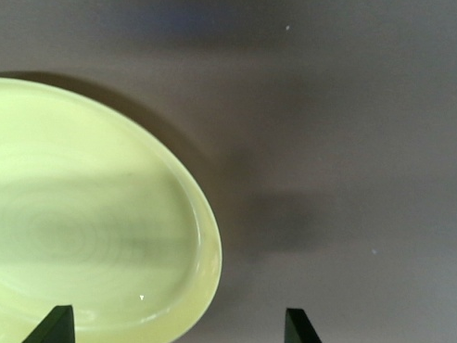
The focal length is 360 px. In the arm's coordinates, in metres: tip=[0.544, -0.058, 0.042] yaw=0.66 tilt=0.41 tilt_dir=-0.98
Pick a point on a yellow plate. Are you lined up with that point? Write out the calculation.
Yellow plate: at (46, 202)
Where the gripper would land: (187, 257)
Offset right in the picture: about -0.072 m
Offset up in the picture: about 0.033 m
Picture right, in the arm's axes = (cos(yaw), sin(yaw)) = (cos(0.66), sin(0.66)) = (0.790, 0.613)
Picture up, in the arm's axes = (-sin(yaw), cos(yaw)) = (-0.613, 0.790)
Move = offset right * picture right + offset up * picture up = -0.072 * (0.790, 0.613) + 0.033 * (-0.613, 0.790) = (-0.077, -0.018) m
Goal = tip + move = (0.544, -0.058) + (-0.077, -0.018) = (0.467, -0.076) m
Length of the move = sqrt((-0.077)^2 + (-0.018)^2) = 0.079 m
Lined up (within 0.02 m)? 0.079 >= 0.02, so no
